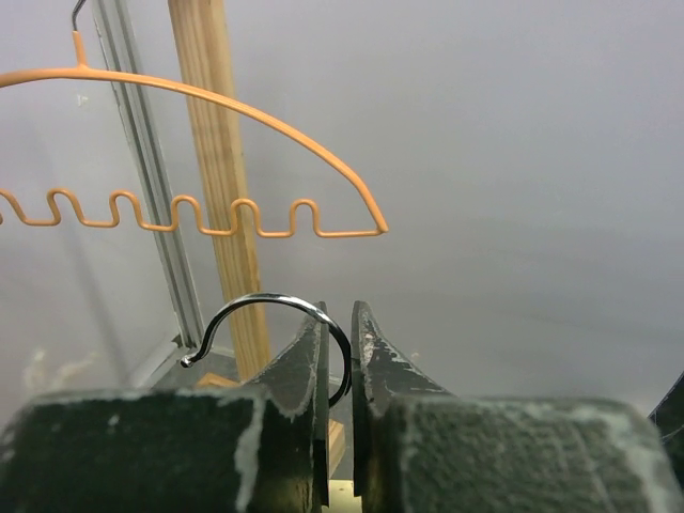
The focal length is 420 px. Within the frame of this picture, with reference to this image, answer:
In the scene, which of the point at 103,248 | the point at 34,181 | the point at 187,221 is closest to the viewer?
the point at 34,181

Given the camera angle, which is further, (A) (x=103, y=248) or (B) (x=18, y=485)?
(A) (x=103, y=248)

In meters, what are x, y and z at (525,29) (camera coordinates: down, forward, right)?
(-0.228, 0.416, 0.178)

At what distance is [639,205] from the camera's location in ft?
1.483

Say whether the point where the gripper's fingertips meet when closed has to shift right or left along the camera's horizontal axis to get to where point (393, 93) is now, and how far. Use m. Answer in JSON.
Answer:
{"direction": "right", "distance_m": 0.056}

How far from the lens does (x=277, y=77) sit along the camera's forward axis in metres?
0.526

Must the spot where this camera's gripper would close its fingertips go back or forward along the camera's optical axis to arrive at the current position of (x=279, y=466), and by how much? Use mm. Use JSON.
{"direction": "back", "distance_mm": 108}

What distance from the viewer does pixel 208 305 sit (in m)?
0.774

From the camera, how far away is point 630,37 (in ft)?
1.282

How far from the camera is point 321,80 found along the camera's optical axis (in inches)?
20.06

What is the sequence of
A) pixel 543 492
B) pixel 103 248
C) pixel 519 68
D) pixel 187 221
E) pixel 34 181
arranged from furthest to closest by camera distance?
pixel 187 221 → pixel 103 248 → pixel 34 181 → pixel 519 68 → pixel 543 492

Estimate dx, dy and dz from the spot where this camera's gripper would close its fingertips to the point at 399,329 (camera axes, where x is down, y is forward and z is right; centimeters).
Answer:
(9.5, 50.0, 8.1)

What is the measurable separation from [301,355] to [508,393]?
2.059ft

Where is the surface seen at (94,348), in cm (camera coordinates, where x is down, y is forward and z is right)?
(13.7, 60.6, -37.3)

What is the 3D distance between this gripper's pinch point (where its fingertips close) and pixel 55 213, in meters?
0.298

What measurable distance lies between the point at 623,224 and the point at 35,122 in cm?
69.4

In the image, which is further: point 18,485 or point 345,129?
point 345,129

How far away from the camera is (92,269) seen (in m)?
0.586

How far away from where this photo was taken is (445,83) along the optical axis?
1.520 ft

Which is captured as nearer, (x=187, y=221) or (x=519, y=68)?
(x=519, y=68)

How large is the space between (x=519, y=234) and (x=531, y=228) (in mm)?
16

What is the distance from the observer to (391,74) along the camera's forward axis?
0.479 meters

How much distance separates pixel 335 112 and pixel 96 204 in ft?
1.175

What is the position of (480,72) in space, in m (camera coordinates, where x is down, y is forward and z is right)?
(-0.198, 0.446, 0.142)

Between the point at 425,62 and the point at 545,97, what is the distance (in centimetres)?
13.3

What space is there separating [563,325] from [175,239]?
2.013ft

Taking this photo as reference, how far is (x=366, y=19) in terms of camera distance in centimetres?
46.2
